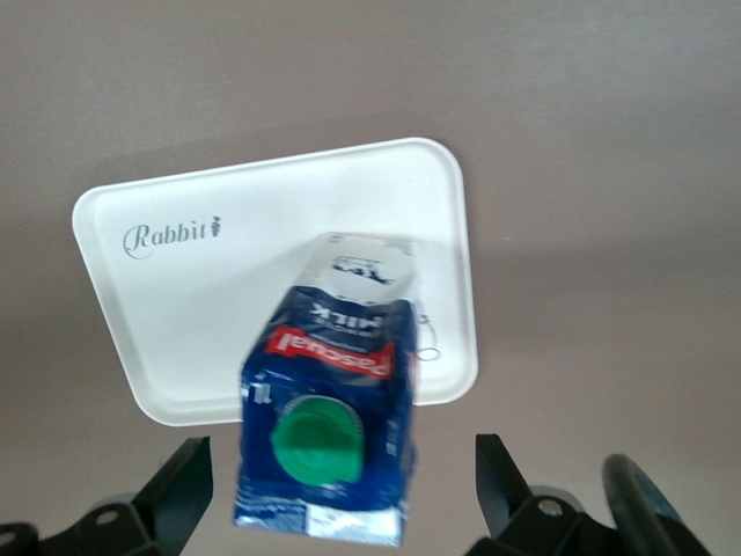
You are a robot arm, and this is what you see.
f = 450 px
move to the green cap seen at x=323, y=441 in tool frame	0.007 meters left, 0.001 meters up and 0.001 meters back
